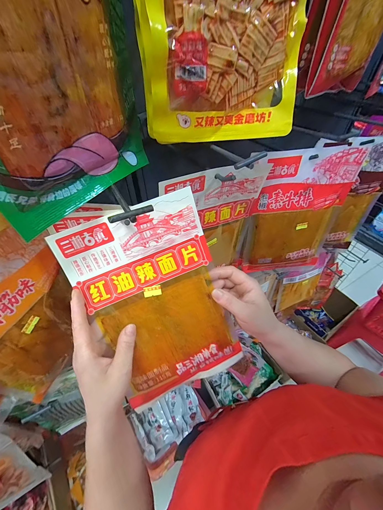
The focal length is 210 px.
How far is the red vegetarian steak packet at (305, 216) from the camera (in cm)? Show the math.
Edges: (365, 147), (246, 271)
True size ~ 33.0 cm
Size in the image = sqrt((365 - 246)**2 + (271 - 147)**2) = 172 px
Distance = focal length * true size / size in the image = 210 * 33.0 / 172 = 40.3 cm
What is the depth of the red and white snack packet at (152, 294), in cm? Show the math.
Edges: (107, 215), (170, 390)
True size ~ 24.2 cm
Size in the image = sqrt((170 - 107)**2 + (390 - 215)**2) = 186 px
Distance = focal length * true size / size in the image = 210 * 24.2 / 186 = 27.3 cm
